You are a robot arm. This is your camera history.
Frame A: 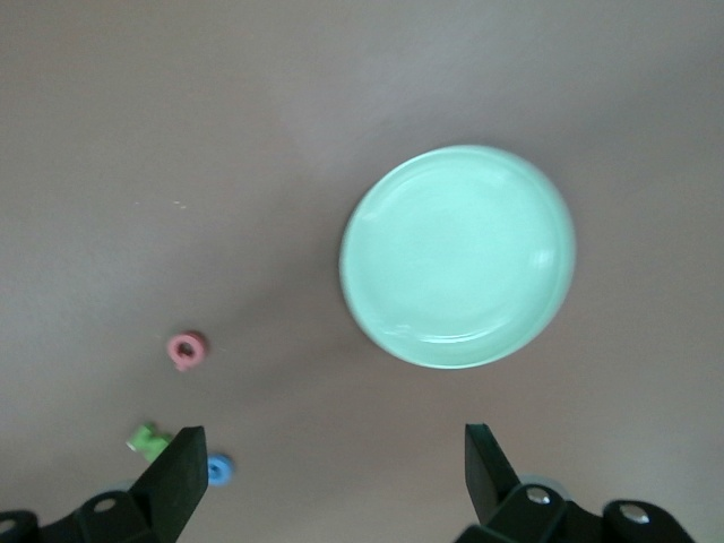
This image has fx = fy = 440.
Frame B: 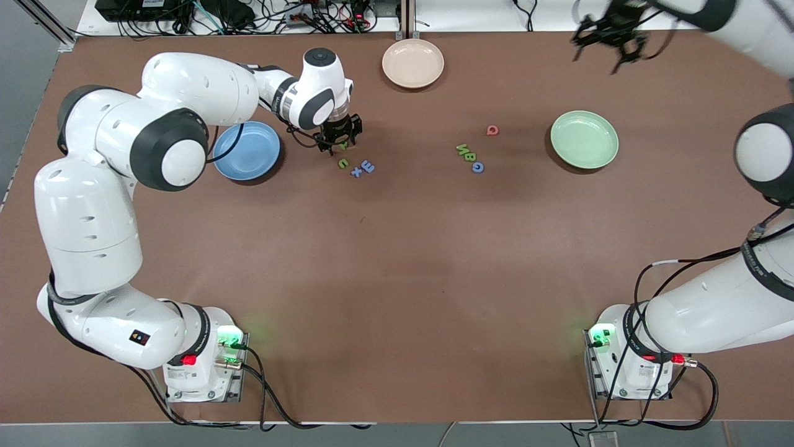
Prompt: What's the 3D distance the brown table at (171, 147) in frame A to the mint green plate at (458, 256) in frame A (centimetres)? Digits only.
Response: 27.0

